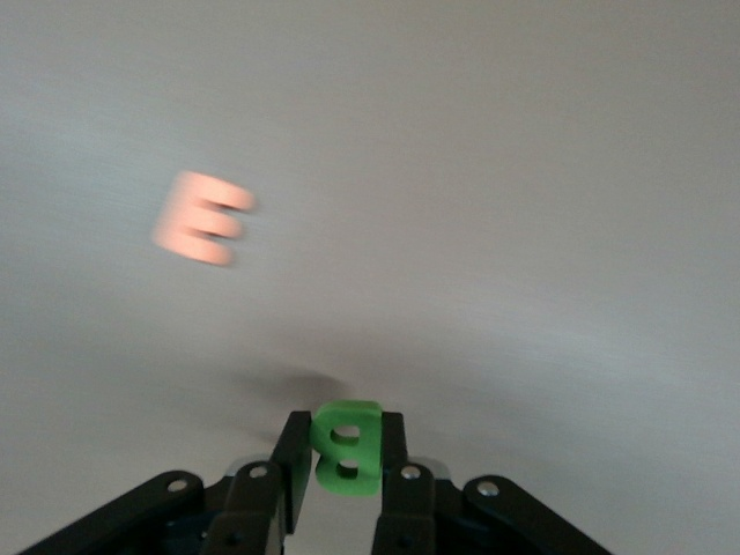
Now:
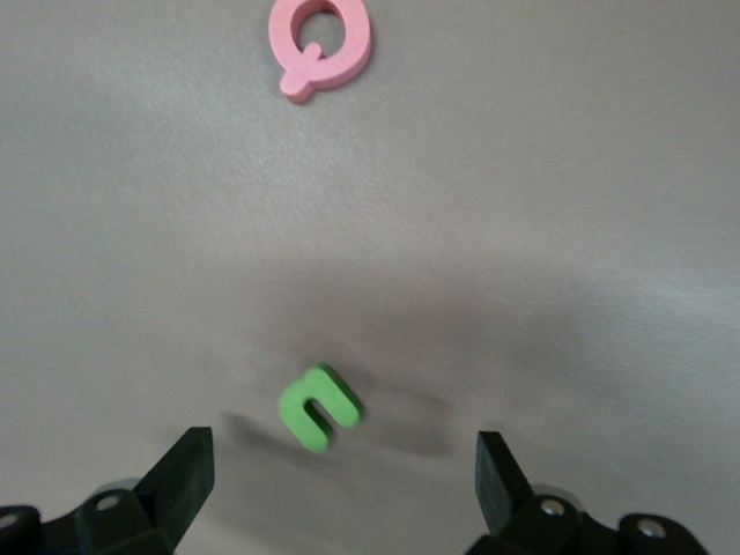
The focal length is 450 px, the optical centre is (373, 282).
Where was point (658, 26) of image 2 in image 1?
[76, 68]
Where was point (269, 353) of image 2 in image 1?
out of view
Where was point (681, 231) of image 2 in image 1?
[108, 241]
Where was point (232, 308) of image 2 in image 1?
out of view
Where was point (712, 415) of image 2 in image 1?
[149, 406]
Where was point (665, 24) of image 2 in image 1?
[82, 67]
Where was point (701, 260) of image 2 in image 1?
[128, 266]
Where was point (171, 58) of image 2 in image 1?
out of view
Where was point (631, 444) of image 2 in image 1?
[74, 437]
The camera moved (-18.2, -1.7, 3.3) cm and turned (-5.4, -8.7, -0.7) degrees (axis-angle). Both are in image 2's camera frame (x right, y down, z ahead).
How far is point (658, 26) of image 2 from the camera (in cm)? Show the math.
Match in image 1: (76, 68)
Lens distortion: small
Without the rotation = (76, 68) rotated by (5.4, 8.7, 0.7) degrees = (157, 31)
Disparity in x = 157 - 658 = -501 px
Pixels from centre = 157 - 373 = -216 px
Depth = (focal length · move right - pixels from centre · move ahead) / disparity = (450 · (-18.2) - (-216) · 3.3) / (-501) = (-8190 - (-712.8)) / (-501) = -7477.2 / (-501) = 14.9 cm
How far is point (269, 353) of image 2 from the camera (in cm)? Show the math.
Match in image 1: out of view, so can't triangulate
Estimated depth ≈ 16.1 cm
